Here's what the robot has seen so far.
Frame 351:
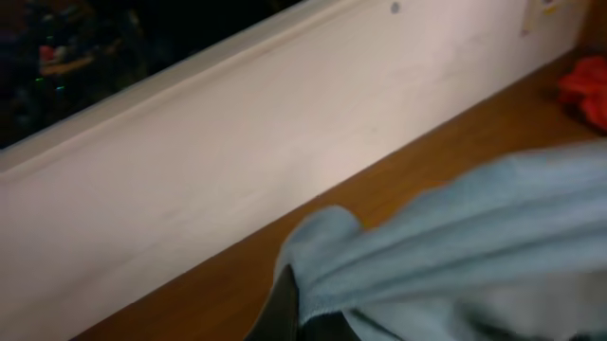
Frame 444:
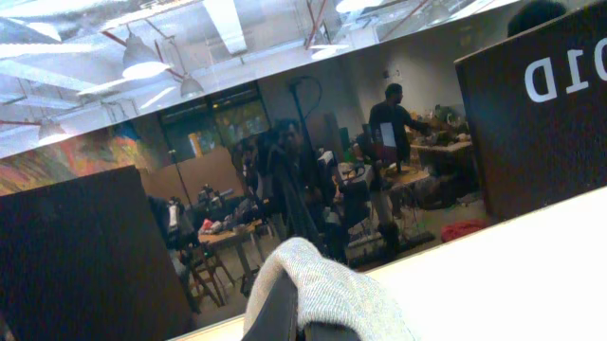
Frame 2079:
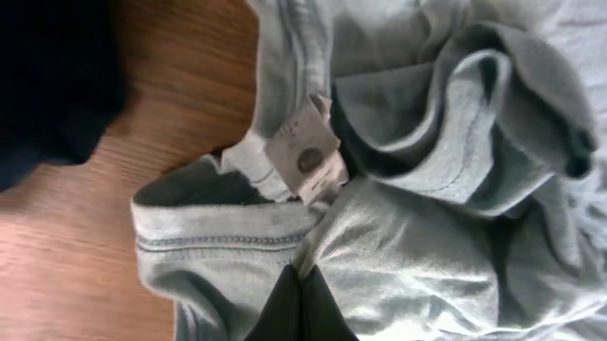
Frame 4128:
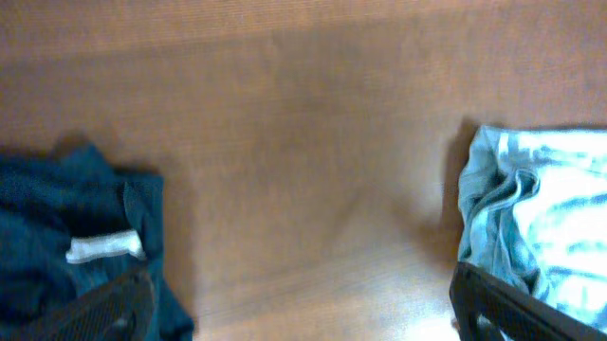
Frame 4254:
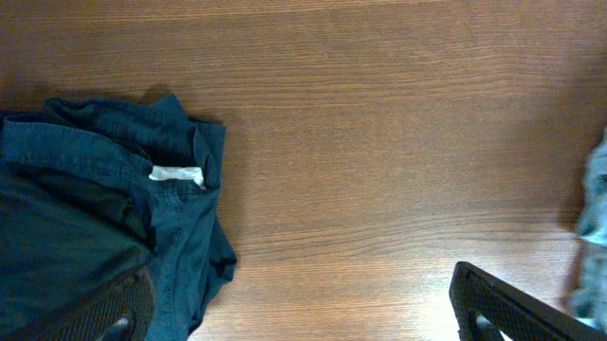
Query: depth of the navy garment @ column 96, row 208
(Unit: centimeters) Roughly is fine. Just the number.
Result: 30
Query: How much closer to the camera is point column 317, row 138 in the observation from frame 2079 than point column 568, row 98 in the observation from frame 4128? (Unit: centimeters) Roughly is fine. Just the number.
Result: 24
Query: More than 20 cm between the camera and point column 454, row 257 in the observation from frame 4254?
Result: yes
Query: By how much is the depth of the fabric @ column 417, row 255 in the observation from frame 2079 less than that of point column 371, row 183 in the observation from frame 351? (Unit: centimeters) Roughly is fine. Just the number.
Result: 59
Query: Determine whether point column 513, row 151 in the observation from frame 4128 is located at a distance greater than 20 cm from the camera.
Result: yes
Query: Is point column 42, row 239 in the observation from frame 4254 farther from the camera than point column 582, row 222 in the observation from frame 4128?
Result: no
